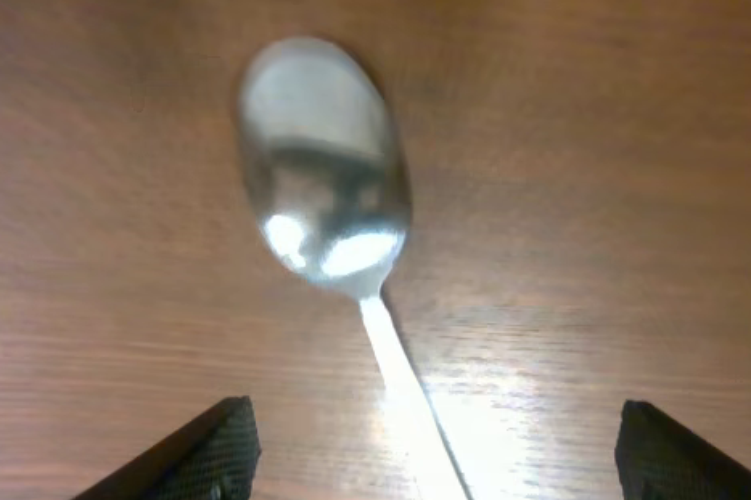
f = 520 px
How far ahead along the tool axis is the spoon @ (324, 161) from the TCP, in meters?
0.057 meters
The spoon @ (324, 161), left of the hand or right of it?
left
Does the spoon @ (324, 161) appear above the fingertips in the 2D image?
yes
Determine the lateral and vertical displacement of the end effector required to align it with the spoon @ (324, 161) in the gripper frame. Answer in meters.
0.028 meters to the left and 0.032 meters up
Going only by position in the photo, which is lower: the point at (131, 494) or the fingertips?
the point at (131, 494)
